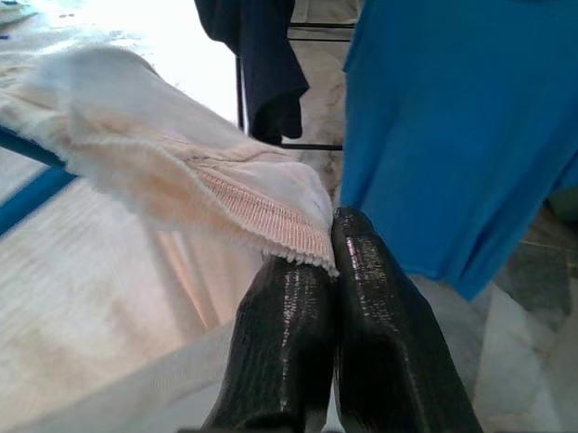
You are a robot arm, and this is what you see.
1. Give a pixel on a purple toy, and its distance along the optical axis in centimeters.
Not visible
2. What depth would a depth sensor at the camera report for the spot at pixel (x=507, y=398)?
80.1 centimetres
